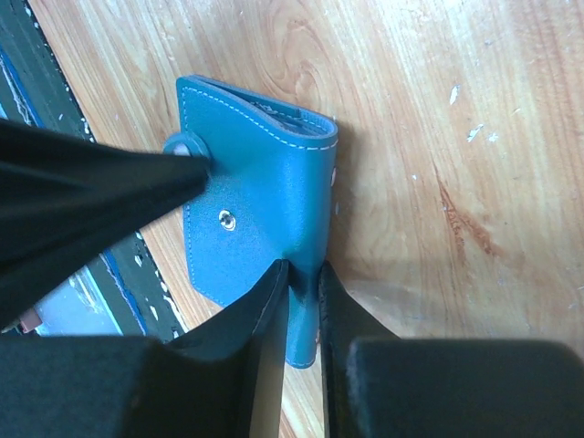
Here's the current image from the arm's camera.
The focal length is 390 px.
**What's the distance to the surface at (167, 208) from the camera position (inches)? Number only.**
5.6

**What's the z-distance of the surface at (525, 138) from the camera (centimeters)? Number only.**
8.7

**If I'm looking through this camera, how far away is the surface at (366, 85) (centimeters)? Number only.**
10.9

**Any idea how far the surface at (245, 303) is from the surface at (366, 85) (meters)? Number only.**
0.068

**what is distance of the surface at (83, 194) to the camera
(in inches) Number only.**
4.7

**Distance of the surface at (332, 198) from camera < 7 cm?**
nope

